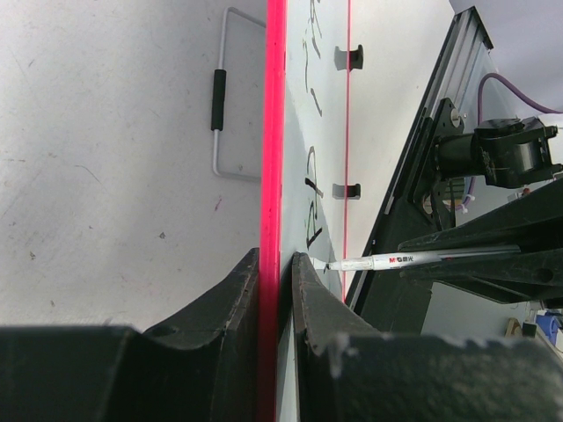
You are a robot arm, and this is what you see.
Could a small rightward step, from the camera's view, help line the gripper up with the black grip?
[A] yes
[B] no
B
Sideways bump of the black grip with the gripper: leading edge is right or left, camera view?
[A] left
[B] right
A
